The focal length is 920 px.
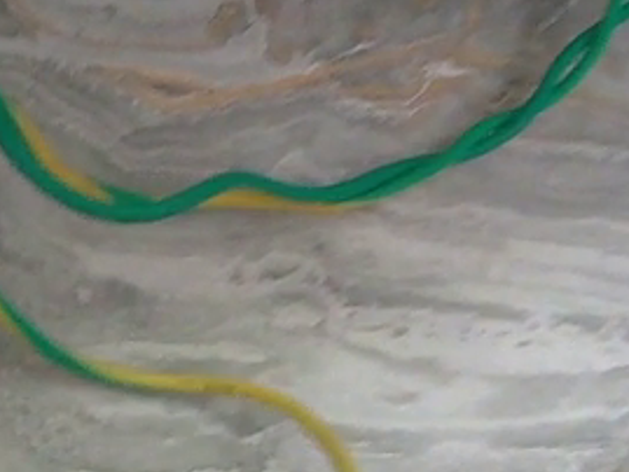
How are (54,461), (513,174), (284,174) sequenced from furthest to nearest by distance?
1. (513,174)
2. (284,174)
3. (54,461)

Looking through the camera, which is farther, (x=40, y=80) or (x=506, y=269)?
(x=506, y=269)

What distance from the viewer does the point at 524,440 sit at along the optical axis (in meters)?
0.187

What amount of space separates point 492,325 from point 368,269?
29 millimetres

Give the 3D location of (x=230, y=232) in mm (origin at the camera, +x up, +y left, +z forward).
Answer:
(1, 15, 165)

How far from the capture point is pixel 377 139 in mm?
179

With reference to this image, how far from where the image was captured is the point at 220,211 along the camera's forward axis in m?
0.165

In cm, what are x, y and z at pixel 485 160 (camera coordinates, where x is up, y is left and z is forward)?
(1.6, -3.4, 18.8)

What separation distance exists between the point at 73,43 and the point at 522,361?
0.107m

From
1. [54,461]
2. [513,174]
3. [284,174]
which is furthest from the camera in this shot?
[513,174]

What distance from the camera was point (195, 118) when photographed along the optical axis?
0.539 feet

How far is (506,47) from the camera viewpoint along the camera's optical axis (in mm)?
192

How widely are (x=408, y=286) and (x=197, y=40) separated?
0.061 m

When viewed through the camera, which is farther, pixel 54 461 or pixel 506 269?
pixel 506 269

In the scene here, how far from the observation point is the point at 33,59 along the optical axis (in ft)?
0.503

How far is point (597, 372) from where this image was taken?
195mm

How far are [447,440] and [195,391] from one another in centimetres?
5.1

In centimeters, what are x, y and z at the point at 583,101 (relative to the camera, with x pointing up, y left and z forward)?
(2.9, -5.7, 19.9)

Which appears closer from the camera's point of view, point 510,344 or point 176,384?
point 176,384

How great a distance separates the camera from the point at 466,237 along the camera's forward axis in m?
0.185

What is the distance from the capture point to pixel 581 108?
7.83 inches

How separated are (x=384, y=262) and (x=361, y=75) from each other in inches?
1.44

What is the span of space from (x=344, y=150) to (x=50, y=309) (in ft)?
0.205
